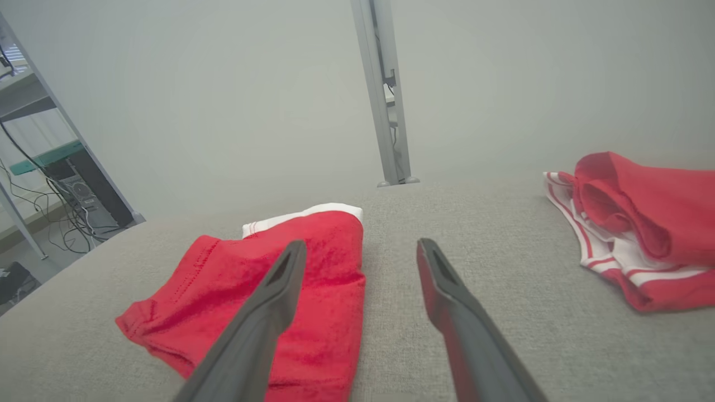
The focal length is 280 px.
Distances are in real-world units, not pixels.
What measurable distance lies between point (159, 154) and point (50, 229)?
3.662ft

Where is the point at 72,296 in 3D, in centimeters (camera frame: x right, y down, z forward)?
(-38.0, 9.7, 35.3)

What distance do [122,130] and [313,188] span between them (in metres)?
0.621

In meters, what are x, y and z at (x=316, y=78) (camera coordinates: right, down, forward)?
(-0.095, -0.340, 0.640)

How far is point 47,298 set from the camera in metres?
0.371

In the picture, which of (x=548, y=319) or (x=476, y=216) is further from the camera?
(x=476, y=216)

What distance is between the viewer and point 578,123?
22.83 inches

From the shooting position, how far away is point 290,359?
0.166 metres

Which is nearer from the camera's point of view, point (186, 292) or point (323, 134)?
point (186, 292)

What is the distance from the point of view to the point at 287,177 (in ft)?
2.640

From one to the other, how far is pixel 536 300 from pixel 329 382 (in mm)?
156

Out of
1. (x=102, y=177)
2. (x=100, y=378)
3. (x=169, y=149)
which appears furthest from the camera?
(x=102, y=177)

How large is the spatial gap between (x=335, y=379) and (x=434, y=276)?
4.33 inches

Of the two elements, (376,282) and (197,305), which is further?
(376,282)

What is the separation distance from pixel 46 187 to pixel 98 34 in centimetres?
108.8

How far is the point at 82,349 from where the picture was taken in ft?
0.859

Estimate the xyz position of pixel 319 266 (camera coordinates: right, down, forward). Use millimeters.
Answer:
(-30, 33, 216)

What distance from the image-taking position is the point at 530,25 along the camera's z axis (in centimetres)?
50.6

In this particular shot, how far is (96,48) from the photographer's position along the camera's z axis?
0.693 meters

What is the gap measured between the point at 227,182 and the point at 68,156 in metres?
1.025

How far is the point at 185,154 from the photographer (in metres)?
0.832

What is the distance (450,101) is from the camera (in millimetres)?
615

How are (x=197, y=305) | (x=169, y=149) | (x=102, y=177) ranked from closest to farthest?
1. (x=197, y=305)
2. (x=169, y=149)
3. (x=102, y=177)
